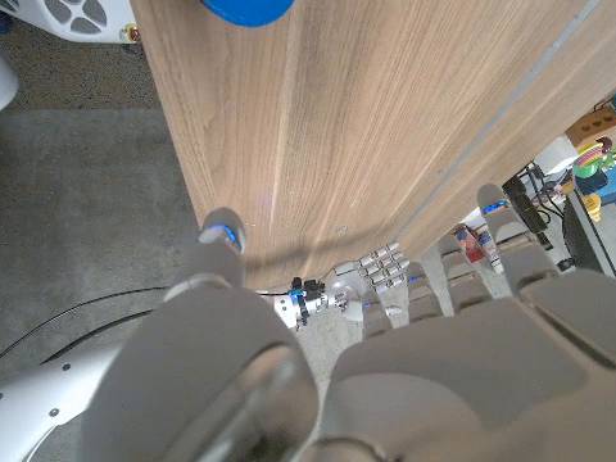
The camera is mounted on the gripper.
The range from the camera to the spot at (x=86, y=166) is 1.141 metres.
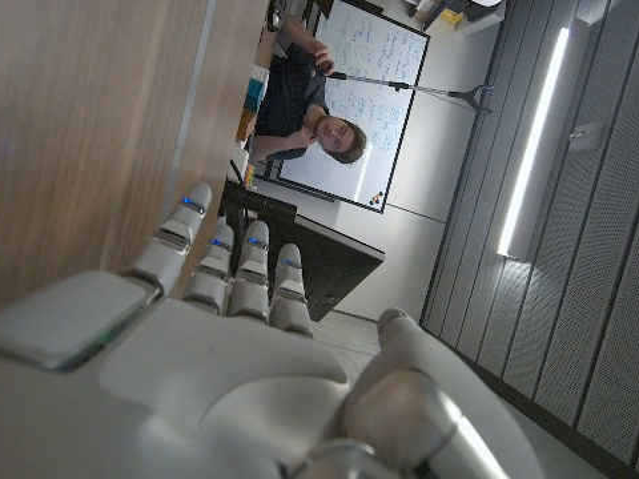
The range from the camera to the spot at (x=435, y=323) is 2.295 metres.
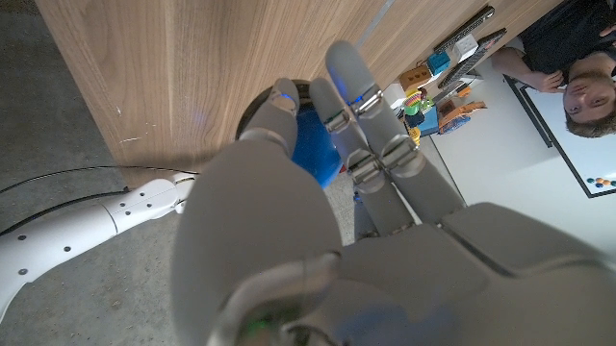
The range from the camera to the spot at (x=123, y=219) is 0.447 metres.
